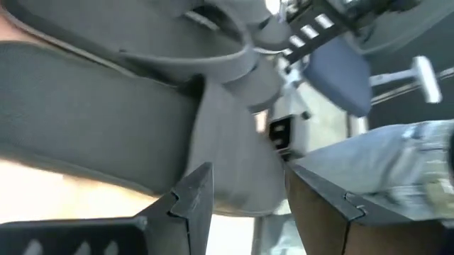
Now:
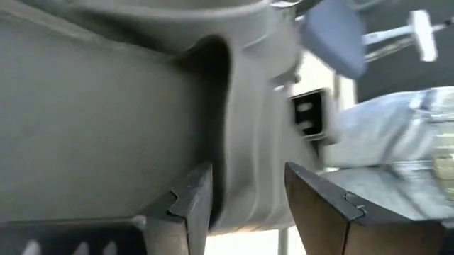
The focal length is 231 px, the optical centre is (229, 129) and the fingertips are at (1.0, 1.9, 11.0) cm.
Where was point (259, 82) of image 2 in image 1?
[236, 107]
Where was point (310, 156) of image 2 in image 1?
[281, 168]
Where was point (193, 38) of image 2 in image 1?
[189, 75]
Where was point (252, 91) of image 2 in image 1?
[228, 112]
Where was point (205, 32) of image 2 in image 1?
[196, 72]
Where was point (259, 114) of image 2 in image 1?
[233, 127]
